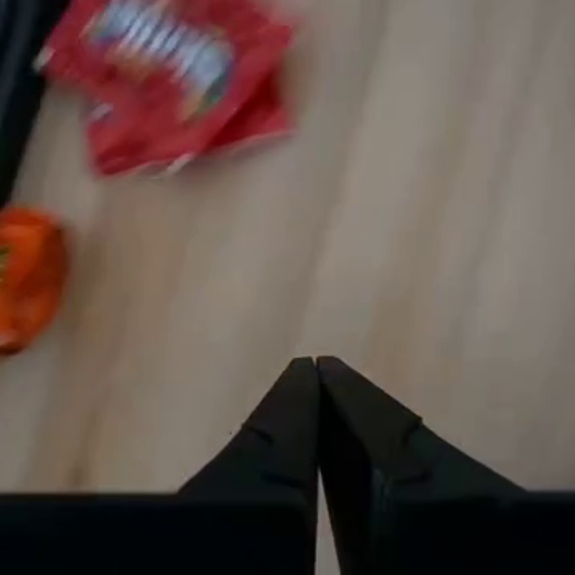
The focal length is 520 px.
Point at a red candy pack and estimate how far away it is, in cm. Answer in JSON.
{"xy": [174, 72], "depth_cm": 19.0}
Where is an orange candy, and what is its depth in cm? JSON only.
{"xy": [2, 301], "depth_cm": 18.9}
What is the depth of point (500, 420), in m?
0.180
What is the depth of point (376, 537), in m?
0.064
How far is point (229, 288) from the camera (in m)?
0.199
